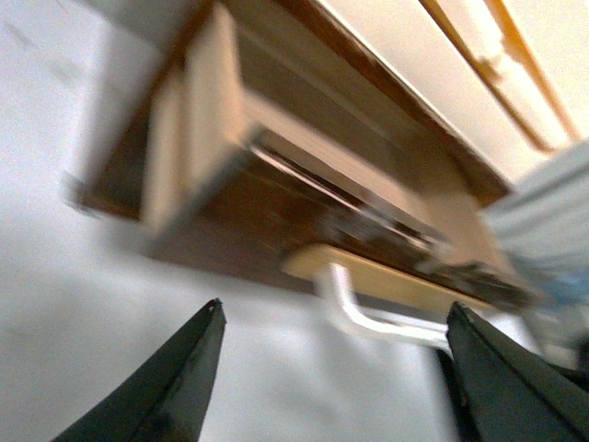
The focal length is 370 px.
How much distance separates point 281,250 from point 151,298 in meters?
0.15

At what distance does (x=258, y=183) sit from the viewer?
13.9 centimetres

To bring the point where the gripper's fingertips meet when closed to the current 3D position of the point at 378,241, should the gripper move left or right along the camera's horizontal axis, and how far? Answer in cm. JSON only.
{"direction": "right", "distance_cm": 3.1}

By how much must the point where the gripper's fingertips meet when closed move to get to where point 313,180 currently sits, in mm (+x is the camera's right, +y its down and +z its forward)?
(-2, -39, 39)

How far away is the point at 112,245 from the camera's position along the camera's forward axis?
0.899 feet

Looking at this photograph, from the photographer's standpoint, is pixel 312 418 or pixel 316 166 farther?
pixel 312 418

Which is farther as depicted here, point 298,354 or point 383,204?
point 298,354

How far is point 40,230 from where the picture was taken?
24.8cm

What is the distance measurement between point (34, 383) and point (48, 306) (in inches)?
1.82

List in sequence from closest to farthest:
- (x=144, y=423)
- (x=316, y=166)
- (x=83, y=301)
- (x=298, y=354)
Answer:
(x=144, y=423) → (x=316, y=166) → (x=83, y=301) → (x=298, y=354)

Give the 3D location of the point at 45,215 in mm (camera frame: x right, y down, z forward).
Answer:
(-174, -7, 254)

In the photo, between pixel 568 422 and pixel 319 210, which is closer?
pixel 568 422

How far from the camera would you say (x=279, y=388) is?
0.30 metres

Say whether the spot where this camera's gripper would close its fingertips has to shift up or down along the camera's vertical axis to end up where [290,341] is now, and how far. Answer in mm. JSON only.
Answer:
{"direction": "down", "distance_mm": 84}

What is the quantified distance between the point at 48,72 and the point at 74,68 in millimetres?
25

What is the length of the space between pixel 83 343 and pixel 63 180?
12.4cm

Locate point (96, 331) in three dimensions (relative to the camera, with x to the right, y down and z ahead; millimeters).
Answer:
(-129, 68, 238)

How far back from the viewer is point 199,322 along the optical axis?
0.287 ft

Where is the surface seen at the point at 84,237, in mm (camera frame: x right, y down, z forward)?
(-152, 8, 264)

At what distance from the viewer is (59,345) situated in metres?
0.22

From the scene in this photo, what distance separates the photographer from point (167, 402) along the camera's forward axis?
68 millimetres

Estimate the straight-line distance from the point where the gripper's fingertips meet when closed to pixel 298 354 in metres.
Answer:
0.25

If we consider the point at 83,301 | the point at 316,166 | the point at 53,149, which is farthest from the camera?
the point at 53,149

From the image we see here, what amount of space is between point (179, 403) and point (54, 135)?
0.29 m

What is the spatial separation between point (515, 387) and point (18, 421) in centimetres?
23.3

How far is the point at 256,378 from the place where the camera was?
296 millimetres

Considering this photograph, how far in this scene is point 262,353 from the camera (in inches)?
12.29
